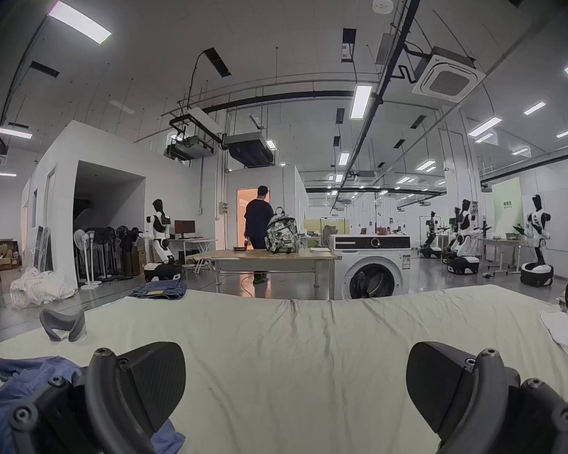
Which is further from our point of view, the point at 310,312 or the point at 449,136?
the point at 449,136

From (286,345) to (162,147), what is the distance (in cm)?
668.2

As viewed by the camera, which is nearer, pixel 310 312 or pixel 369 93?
pixel 310 312

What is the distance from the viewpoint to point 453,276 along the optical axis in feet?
10.16

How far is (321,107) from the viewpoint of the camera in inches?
242.31

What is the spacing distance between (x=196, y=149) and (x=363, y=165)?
6.37 metres

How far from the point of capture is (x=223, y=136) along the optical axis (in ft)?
18.83

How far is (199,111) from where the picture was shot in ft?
11.55

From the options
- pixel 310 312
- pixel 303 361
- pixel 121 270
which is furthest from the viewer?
pixel 121 270

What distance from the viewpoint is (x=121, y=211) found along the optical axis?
13.900ft

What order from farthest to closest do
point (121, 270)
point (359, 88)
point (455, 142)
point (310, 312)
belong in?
1. point (455, 142)
2. point (121, 270)
3. point (359, 88)
4. point (310, 312)

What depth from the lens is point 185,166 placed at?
18.998 ft

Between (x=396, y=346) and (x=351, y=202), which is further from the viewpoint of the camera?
(x=351, y=202)

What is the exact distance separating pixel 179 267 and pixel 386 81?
518.3cm

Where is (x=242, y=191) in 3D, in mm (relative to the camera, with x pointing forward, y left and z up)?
(6867, 1428, 1244)

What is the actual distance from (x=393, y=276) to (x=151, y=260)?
501.3cm

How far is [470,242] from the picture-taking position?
3003 millimetres

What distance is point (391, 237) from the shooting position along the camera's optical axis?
131.3cm

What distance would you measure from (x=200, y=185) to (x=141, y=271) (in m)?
3.26

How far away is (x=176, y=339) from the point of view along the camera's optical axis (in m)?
0.46

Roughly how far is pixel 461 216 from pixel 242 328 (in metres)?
4.70

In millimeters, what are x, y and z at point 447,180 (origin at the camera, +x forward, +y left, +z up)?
(5190, -5397, 1700)

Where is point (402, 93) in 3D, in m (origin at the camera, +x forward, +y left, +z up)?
(4.656, -3.506, 4.203)
